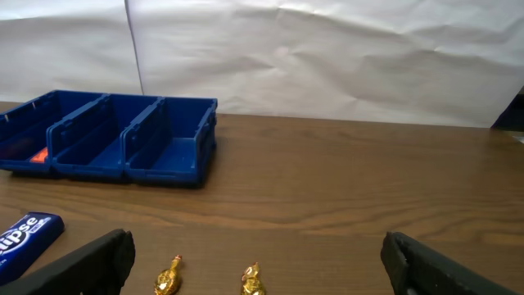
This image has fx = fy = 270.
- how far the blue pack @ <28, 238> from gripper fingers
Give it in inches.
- 11.4 inches
